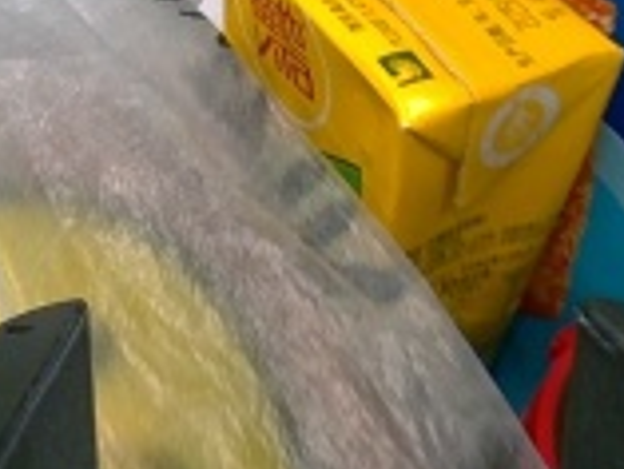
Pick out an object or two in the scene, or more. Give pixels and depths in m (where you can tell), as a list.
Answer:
- yellow carton (411,61): 0.127 m
- film (292,419)

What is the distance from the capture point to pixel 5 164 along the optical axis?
16.2cm

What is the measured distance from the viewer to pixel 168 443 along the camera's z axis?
12.9 centimetres

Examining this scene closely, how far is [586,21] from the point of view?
136 mm

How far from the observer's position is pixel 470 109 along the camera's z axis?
0.410ft

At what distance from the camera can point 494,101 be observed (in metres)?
0.13

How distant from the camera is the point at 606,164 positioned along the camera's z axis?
0.15 metres

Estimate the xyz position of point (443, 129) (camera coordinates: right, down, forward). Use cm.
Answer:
(1.8, -1.5, 12.5)

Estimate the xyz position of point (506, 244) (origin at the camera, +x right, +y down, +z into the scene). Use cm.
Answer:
(3.4, 0.2, 15.7)

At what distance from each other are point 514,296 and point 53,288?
8.9 centimetres

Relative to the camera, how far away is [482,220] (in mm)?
148

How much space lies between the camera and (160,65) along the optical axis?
0.582ft
